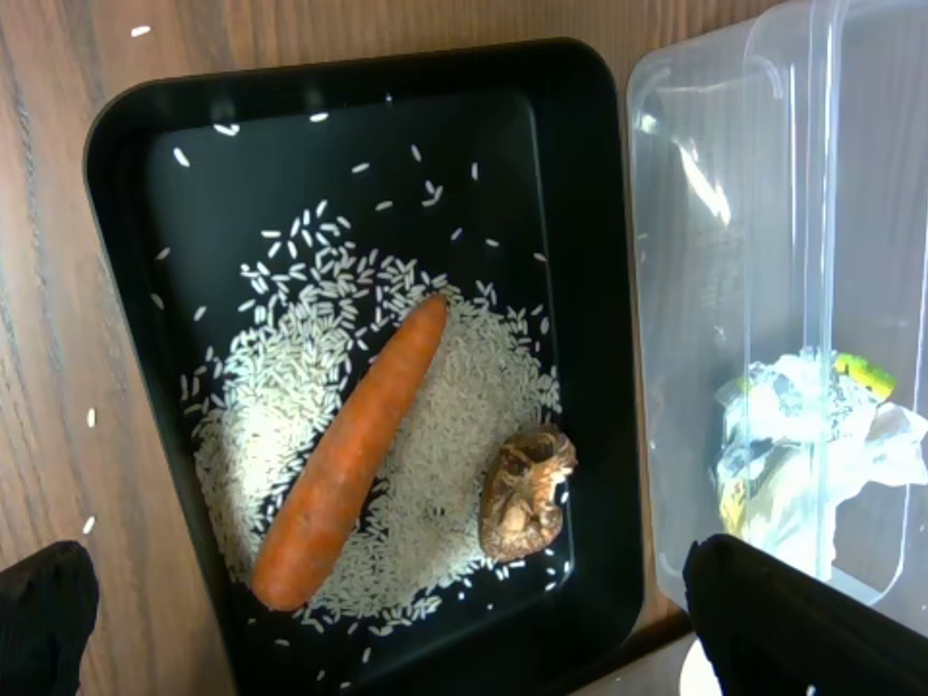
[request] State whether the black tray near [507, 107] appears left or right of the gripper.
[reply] right
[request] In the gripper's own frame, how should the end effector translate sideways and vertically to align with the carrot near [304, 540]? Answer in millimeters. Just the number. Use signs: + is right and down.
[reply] -32, 92
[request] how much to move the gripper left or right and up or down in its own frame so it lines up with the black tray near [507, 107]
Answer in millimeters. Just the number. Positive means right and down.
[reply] 47, -48
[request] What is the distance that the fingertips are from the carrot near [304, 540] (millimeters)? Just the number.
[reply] 144
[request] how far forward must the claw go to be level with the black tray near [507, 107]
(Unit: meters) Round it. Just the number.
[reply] 0.20
